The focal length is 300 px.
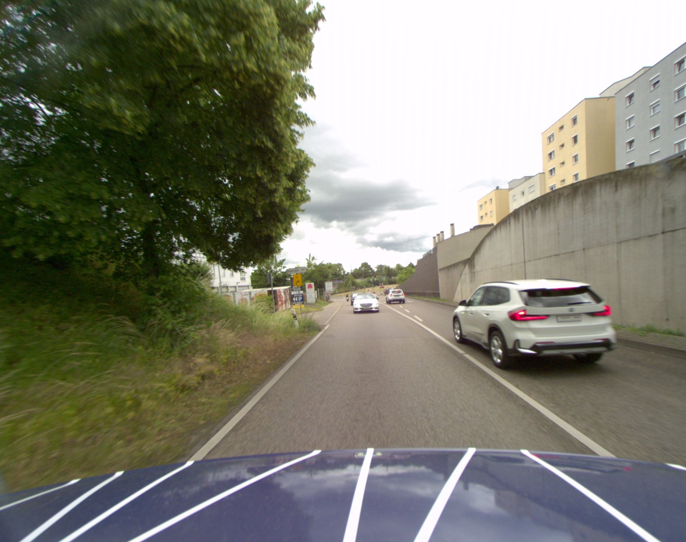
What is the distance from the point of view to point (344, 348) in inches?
343

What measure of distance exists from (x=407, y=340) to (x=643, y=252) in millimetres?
6076

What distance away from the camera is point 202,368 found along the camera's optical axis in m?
5.89

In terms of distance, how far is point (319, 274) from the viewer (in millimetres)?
61896

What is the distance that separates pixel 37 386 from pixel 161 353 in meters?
1.95

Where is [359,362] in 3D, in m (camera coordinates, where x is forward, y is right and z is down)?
(6.74, 0.42, 2.12)

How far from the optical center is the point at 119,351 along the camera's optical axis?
6.11 metres

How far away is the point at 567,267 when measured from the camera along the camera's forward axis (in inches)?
376

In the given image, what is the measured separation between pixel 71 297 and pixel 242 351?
12.9 ft

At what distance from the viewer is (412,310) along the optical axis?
1698 cm

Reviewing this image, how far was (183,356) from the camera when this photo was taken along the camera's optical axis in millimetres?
6425

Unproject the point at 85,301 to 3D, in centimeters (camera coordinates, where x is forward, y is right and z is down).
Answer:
(748, -584, 73)

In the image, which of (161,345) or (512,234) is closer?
(161,345)

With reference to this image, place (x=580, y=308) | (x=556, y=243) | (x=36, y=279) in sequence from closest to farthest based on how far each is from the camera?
(x=580, y=308) → (x=36, y=279) → (x=556, y=243)

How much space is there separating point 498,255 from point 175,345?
48.6 ft

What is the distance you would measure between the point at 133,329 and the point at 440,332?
7.69m

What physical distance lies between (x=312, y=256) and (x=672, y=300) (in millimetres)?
56371

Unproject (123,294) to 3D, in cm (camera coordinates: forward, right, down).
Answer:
(965, -647, 76)

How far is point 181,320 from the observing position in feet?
22.5

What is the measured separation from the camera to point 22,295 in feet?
22.8

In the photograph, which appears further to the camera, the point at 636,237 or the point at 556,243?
the point at 556,243

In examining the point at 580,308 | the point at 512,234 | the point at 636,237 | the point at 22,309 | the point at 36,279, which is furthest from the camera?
the point at 512,234

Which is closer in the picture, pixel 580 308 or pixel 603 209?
pixel 580 308
